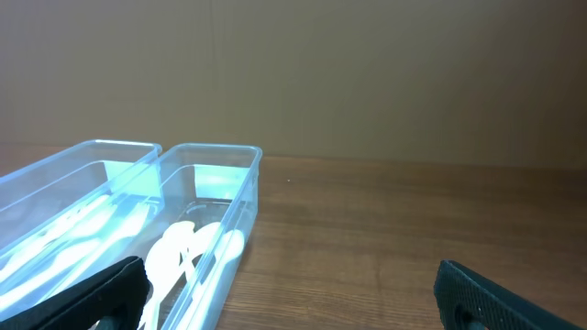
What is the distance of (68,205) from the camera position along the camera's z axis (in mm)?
414

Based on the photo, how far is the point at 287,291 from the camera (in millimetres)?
319

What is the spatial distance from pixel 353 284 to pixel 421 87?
0.398m

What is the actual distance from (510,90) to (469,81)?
3.07 inches

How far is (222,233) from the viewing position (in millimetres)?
266

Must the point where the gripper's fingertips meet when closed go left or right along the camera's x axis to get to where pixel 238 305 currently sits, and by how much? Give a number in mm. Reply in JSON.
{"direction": "left", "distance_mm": 53}

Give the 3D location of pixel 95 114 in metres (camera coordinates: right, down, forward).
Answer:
(-0.432, -0.110, 0.654)

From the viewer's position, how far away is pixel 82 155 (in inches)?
16.93

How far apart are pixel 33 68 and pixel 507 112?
0.961 metres

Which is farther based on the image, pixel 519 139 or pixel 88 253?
pixel 519 139

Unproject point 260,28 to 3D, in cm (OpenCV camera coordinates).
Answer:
(-5.4, -24.4, 53.7)

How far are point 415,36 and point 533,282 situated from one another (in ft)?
1.332

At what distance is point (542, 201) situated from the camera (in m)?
0.485

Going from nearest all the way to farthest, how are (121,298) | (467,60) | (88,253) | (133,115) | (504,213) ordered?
(121,298)
(88,253)
(504,213)
(467,60)
(133,115)

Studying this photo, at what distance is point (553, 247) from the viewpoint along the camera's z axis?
1.262 feet

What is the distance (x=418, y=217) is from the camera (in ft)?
1.451

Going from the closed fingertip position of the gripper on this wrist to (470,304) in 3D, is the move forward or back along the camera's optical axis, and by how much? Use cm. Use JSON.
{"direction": "back", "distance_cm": 1.8}

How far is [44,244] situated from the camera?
1.205ft

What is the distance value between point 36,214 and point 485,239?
23.18 inches

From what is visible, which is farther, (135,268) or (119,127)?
(119,127)

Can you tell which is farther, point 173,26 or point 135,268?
point 173,26

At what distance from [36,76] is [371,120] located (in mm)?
712

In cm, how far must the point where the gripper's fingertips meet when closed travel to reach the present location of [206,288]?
22.2

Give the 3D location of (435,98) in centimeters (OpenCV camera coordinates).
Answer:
(27.3, -12.4, 56.1)

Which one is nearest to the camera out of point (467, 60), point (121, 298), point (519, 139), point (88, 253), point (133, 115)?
point (121, 298)

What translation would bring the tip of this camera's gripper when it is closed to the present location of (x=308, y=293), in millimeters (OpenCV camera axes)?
(19, 103, 220)

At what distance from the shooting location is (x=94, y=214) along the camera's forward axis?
1.394 ft
